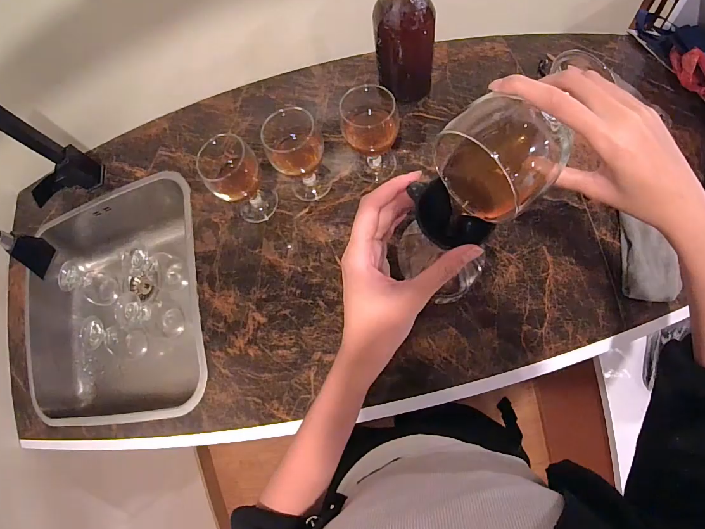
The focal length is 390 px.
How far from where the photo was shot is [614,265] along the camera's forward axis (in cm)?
51.4

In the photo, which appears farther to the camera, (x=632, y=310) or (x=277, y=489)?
(x=632, y=310)

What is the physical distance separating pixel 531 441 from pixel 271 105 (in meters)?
1.382

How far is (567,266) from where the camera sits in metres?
0.523

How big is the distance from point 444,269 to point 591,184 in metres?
0.123

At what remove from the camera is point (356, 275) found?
0.916 feet

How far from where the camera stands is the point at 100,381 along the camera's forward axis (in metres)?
0.757

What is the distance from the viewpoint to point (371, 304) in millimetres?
276

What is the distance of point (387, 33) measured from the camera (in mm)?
497

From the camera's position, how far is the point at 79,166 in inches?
27.15

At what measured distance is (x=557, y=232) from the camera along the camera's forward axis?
0.538 m

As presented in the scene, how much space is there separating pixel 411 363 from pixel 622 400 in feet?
1.871

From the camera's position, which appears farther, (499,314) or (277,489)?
(499,314)

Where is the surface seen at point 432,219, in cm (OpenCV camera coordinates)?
(6.2, -3.5, 29.7)

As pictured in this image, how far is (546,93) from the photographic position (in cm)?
19.2

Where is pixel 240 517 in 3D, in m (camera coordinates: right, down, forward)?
(-0.120, 0.257, 0.327)

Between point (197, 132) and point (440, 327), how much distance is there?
554mm

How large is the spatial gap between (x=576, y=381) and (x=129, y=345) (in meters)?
1.106

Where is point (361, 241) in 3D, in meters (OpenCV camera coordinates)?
(0.007, -0.016, 0.278)

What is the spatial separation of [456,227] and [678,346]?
29.7cm
